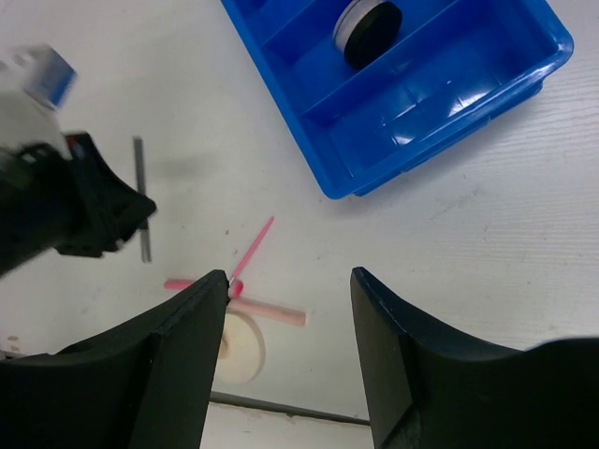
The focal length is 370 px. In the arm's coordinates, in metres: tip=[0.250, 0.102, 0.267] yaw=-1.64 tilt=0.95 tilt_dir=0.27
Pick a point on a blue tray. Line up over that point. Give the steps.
Blue tray: pixel (466, 60)
Where the gripper would land: (400, 246)
Offset right in the image ~ 0.064 m
Offset up in the image ~ 0.169 m
Image right, in the arm's axes = (cos(yaw), sin(yaw)) = (cos(-1.64), sin(-1.64)) = (-0.069, -0.998)
Image up, in the arm's axes = (-sin(yaw), cos(yaw)) = (0.998, -0.069)
Move = offset right * image right + offset up * image up = 0.064 * (-0.069, -0.998) + 0.169 * (0.998, -0.069) = (0.164, -0.076) m
Target = tip + move = (0.250, 0.102) + (0.164, -0.076) = (0.414, 0.026) m
Distance to move = sqrt(0.164**2 + (-0.076)**2) = 0.181 m
Lined up already (within 0.02 m)? 0.181 >= 0.02, so no
